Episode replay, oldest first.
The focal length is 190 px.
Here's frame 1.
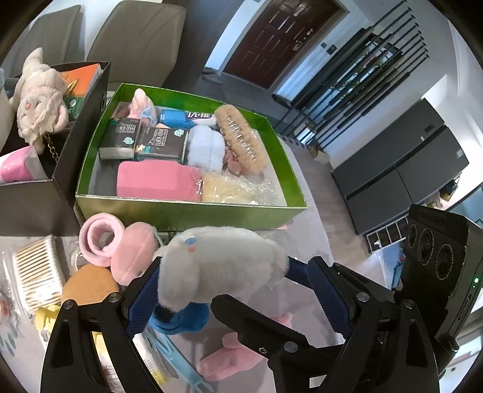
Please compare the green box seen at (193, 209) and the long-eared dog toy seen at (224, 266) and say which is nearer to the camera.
The long-eared dog toy
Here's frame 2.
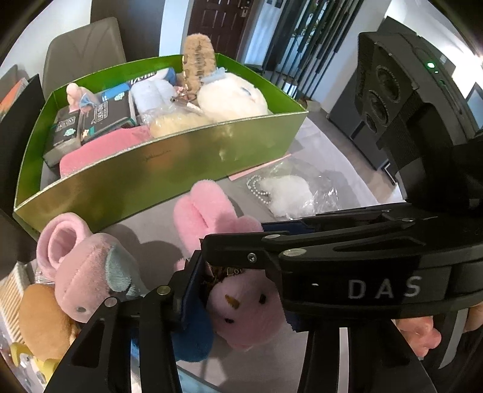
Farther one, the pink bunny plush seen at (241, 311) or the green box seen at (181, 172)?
The green box
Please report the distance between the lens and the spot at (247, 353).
11.5 cm
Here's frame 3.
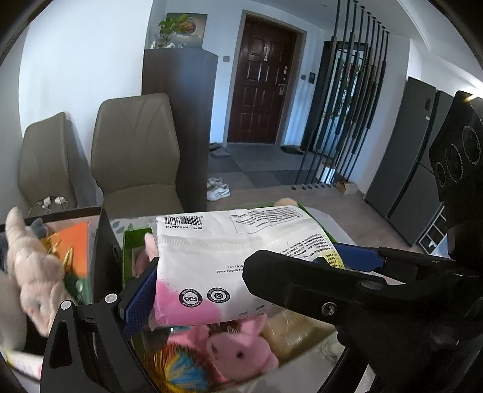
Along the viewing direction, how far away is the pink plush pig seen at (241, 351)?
11.9 cm
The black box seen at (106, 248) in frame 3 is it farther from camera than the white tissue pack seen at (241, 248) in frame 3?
Yes
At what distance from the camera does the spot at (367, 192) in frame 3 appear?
197.0 cm
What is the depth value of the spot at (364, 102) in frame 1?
159.4 cm
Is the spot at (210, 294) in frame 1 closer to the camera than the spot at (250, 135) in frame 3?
Yes
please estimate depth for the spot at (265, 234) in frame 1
29.3 cm
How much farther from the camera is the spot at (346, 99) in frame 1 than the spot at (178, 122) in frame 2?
144.4 cm
